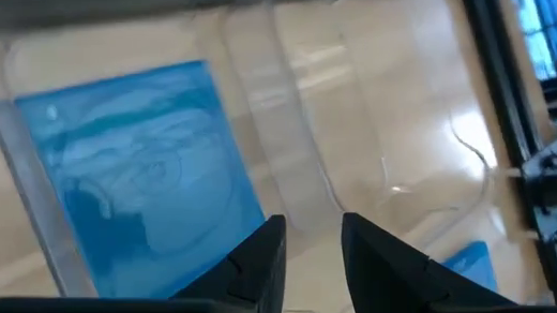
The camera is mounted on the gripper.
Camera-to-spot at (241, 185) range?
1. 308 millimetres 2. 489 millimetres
1
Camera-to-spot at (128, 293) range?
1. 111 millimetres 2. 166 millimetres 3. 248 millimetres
3
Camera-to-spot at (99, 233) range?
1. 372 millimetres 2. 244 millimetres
2
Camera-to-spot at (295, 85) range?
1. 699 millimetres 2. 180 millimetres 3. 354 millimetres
3
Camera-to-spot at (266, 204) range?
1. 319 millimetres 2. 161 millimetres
1
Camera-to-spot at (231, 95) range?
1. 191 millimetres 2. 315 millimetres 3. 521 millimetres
2
